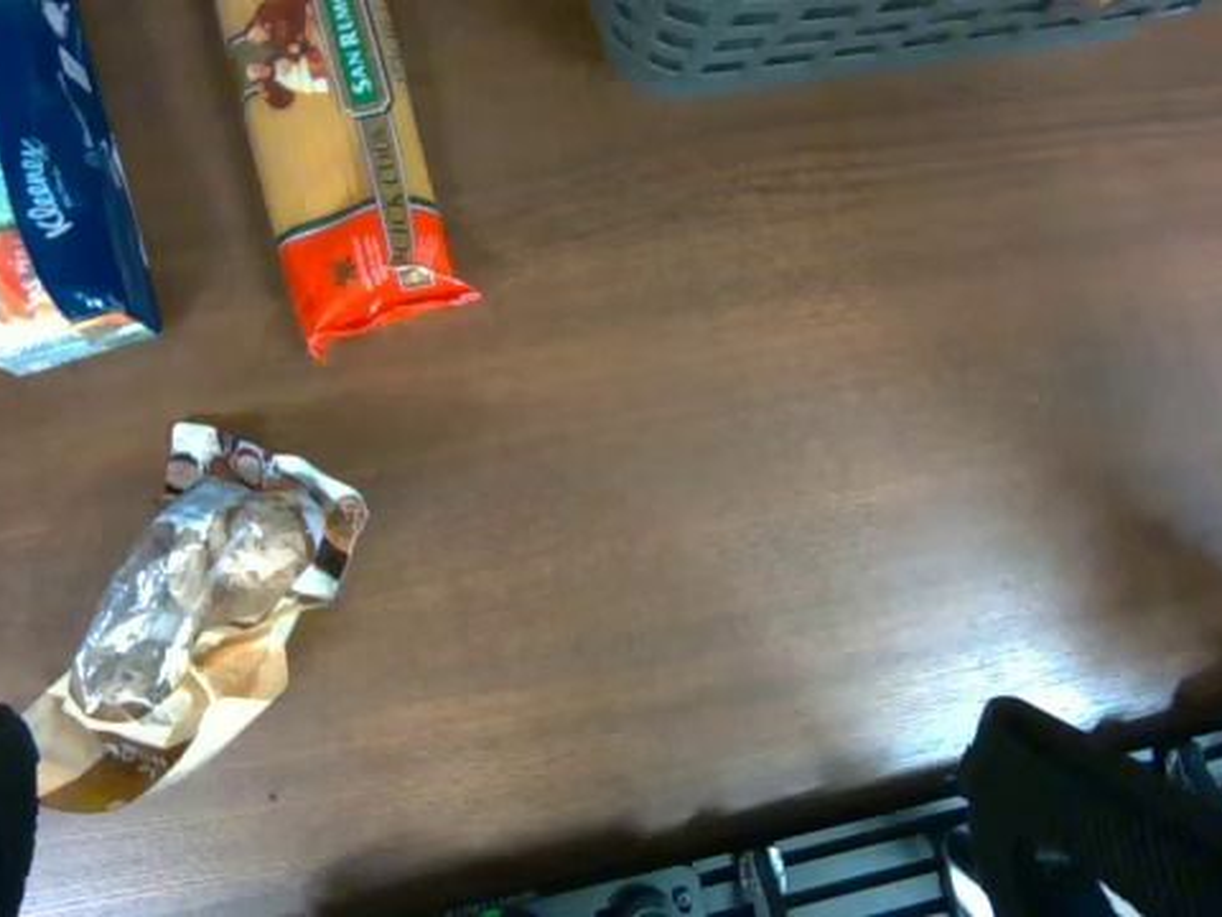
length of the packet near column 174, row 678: 0.180 metres.
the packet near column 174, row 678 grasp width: 0.089 metres.
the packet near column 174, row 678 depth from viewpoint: 0.358 metres.
